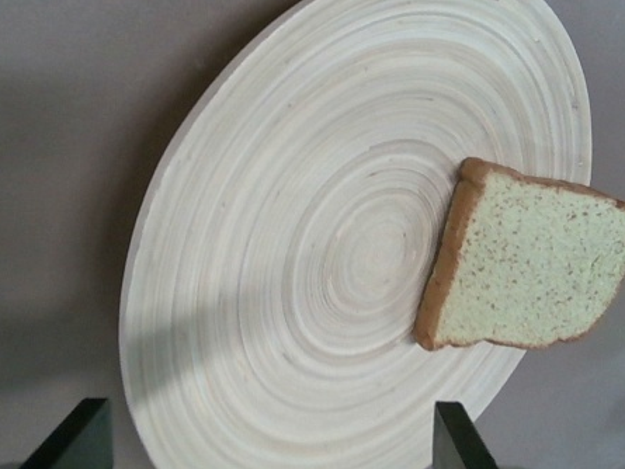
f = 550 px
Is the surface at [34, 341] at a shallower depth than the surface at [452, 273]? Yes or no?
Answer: Yes
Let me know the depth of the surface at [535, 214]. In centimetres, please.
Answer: 31.6cm, roughly.
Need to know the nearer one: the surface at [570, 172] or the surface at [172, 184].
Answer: Should be the surface at [172, 184].
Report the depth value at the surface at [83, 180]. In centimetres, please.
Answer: 20.5cm.
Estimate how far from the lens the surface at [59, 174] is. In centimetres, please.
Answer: The depth is 19.9cm.
